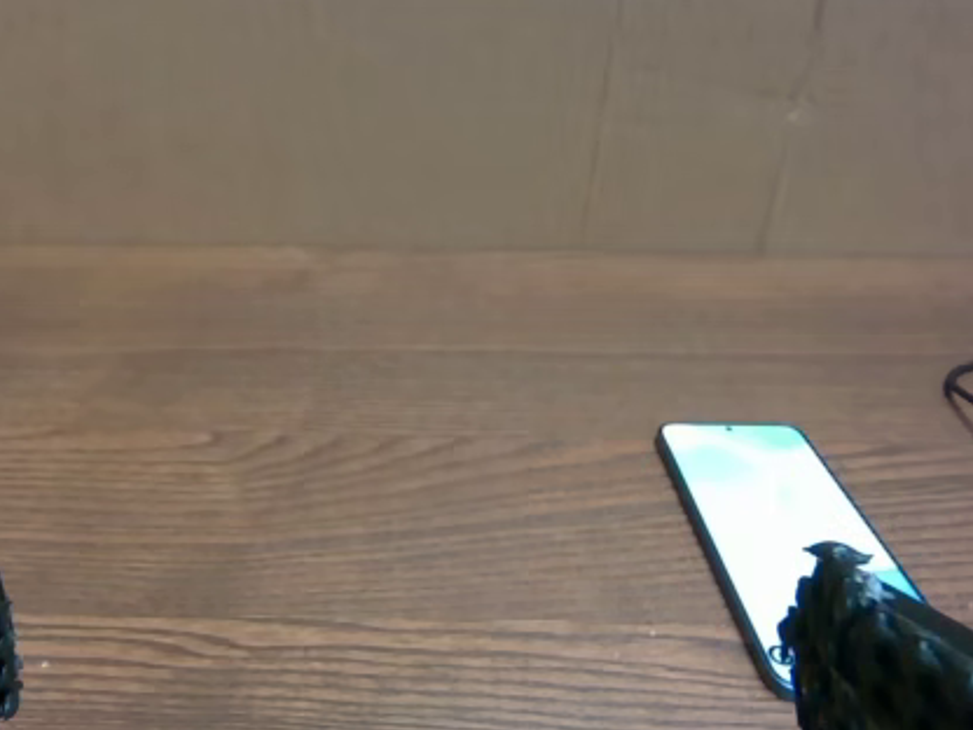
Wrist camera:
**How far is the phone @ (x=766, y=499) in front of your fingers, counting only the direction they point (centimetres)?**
21.3

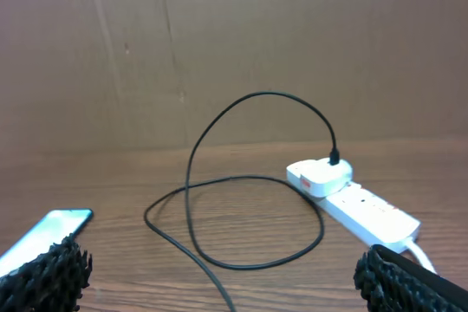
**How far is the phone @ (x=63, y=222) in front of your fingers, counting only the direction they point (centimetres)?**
26.8

